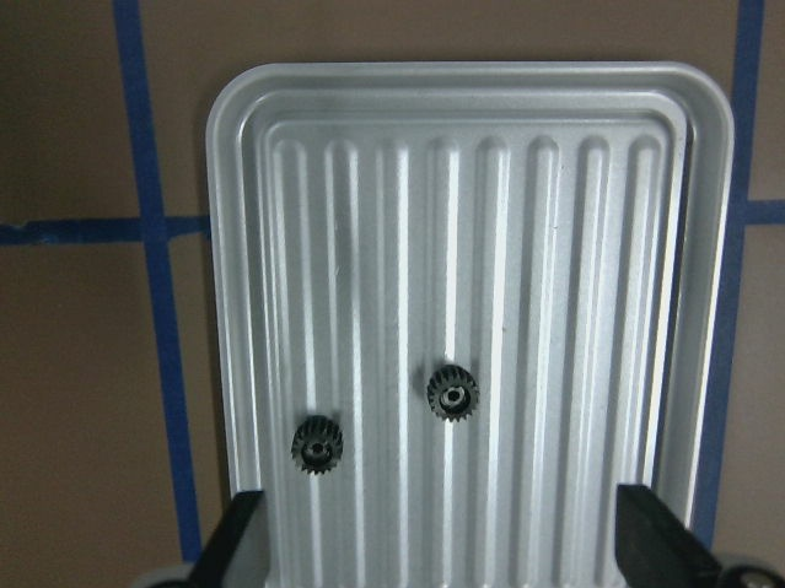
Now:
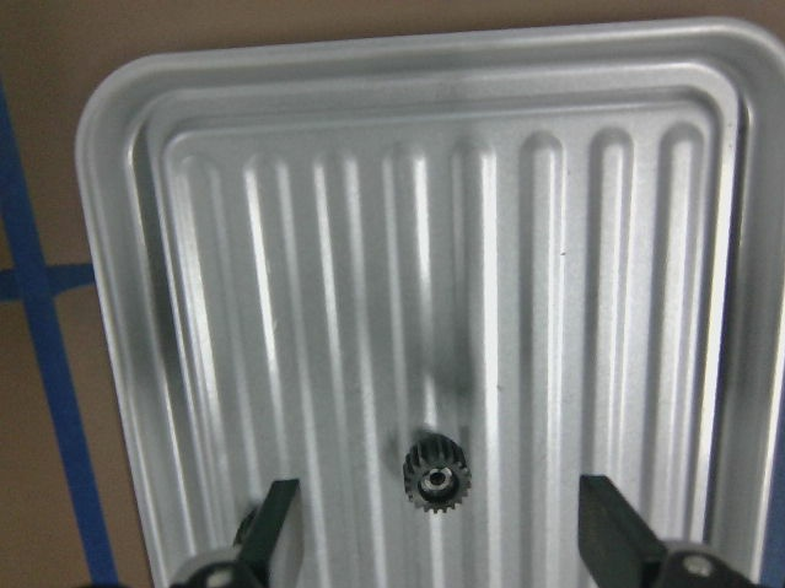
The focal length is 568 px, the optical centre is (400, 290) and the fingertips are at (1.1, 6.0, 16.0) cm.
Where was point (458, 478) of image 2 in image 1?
[470, 394]
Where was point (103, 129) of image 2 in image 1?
[226, 115]
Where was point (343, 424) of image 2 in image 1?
[382, 352]
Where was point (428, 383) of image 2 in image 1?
[449, 323]
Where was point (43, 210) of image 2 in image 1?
[167, 174]
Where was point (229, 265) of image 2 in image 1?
[306, 223]
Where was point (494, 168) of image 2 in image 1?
[508, 161]
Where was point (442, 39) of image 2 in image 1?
[478, 65]
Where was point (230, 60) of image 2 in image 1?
[323, 70]
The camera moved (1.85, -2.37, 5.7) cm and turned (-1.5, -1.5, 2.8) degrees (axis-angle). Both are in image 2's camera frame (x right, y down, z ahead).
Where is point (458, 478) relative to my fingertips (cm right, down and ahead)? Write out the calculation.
Same point in image 1: (470, 394)
Lens distortion: small
Corrected for the turn = (470, 394) rotated by (1.5, 1.5, -2.8) degrees = (489, 375)
Shift in y = 375 − 478 = -103 px
Pixels from centre = 375 − 290 = 85 px
Depth = (focal length × move down − pixels from centre × move ahead) ÷ shift = (568 × (-2.37) − 85 × 5.7) ÷ (-103) = (-1346.16 − 484.5) ÷ (-103) = -1830.66 ÷ (-103) = 17.8 cm
Right of the camera = (x − centre x) × depth ÷ focal length = (458 − 400) × 17.8 ÷ 568 = 1.8 cm
Down from the camera = (y − centre y) × depth ÷ focal length = (478 − 290) × 17.8 ÷ 568 = 5.9 cm
Offset = (right, down, depth) − fingertips = (1.8, 5.9, 17.8) − (1.1, 6.0, 16.0) = (0.7, -0.1, 1.8) cm
If I closed now, would that point be between the fingertips? no
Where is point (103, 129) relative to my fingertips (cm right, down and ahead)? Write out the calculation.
Same point in image 1: (226, 115)
Lens distortion: small
Corrected for the turn = (226, 115) rotated by (1.5, 1.5, -2.8) degrees = (232, 108)
Shift in x = 232 − 103 = 129 px
Pixels from centre = 232 − 400 = -168 px
Depth = (focal length × move right − pixels from centre × move ahead) ÷ shift = (568 × 1.85 − (-168) × 5.7) ÷ 129 = (1050.8 − (-957.6)) ÷ 129 = 2008.4 ÷ 129 = 15.6 cm
Right of the camera = (x − centre x) × depth ÷ focal length = (103 − 400) × 15.6 ÷ 568 = -8.2 cm
Down from the camera = (y − centre y) × depth ÷ focal length = (129 − 290) × 15.6 ÷ 568 = -4.4 cm
Offset = (right, down, depth) − fingertips = (-8.2, -4.4, 15.6) − (1.1, 6.0, 16.0) = (-9.3, -10.4, -0.4) cm
If I closed now, would that point be between the fingertips? no
